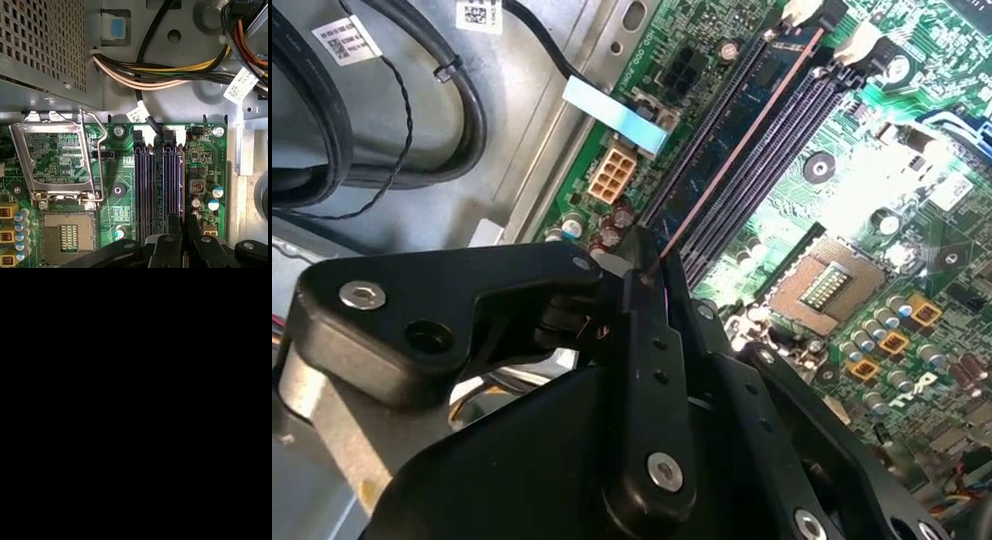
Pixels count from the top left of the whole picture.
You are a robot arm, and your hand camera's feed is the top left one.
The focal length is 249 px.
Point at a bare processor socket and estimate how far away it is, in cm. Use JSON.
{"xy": [67, 236], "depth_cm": 18.7}
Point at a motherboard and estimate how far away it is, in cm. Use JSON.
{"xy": [206, 158], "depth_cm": 18.3}
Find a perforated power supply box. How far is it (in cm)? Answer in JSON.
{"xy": [21, 44], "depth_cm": 7.9}
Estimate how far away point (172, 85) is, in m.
0.183
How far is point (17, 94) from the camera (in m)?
0.097
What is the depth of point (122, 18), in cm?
18.2
